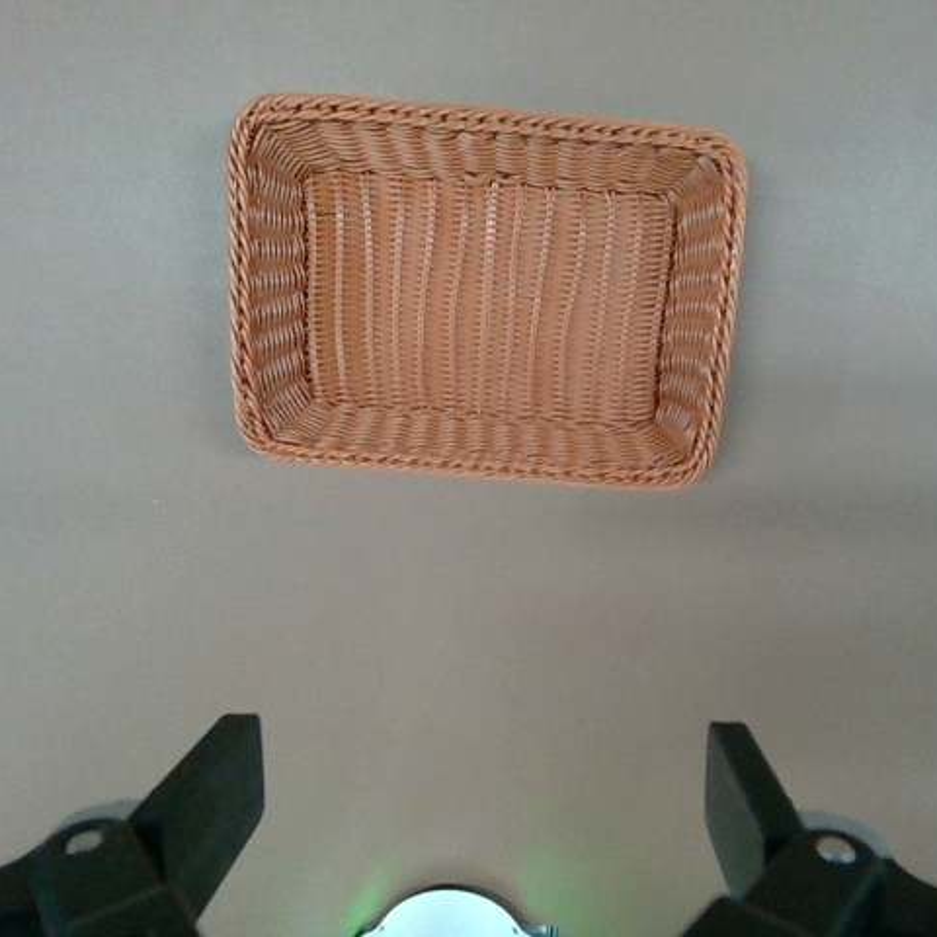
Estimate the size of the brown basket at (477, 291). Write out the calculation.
True size ≈ 34.3 cm
Opposite edges: (231, 273), (735, 310)
Size in the image = √((735 - 231)² + (310 - 273)²) = 505 px
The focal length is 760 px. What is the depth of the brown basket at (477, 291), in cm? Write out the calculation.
Depth = focal length × true size / size in the image = 760 × 34.3 / 505 = 51.6 cm
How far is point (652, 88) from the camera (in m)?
0.543
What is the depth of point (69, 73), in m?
0.537
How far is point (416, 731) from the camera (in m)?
0.665
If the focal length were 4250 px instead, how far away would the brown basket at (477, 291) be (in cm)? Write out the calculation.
Depth = focal length × true size / size in the image = 4250 × 34.3 / 505 = 288.7 cm
